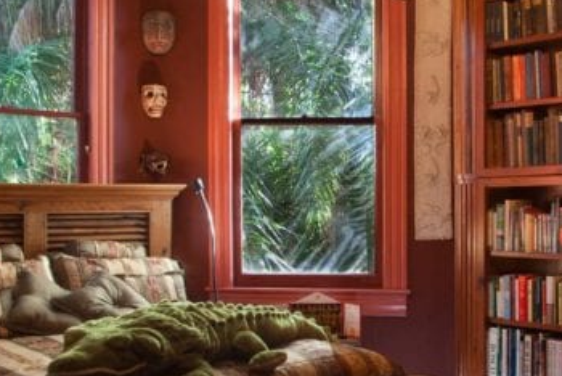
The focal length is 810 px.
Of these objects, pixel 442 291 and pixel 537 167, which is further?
pixel 442 291

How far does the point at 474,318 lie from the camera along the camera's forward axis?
406 centimetres

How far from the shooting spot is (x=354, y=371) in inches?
120

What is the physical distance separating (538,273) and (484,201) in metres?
0.50

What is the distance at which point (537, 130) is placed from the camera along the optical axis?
3867mm

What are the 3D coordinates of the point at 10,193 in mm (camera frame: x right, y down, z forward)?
(-1318, 30, 4173)

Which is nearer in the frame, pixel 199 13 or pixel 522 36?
pixel 522 36

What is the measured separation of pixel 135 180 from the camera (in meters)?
4.79

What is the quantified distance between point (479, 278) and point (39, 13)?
9.05 ft

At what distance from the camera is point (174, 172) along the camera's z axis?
481 cm

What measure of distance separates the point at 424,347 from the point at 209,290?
49.9 inches

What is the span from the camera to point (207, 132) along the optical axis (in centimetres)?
476

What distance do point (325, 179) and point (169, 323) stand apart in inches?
84.1

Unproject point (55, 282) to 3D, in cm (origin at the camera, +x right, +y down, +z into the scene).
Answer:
(-104, 44, 394)

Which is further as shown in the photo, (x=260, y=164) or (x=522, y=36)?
(x=260, y=164)

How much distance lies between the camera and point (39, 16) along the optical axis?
4.61m

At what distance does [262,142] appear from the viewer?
4.78m

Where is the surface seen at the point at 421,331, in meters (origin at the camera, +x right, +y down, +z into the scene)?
(0.79, 0.81, 4.51)

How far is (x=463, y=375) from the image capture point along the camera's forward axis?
13.4ft

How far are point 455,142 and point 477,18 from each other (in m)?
0.64

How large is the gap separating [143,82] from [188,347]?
241 cm
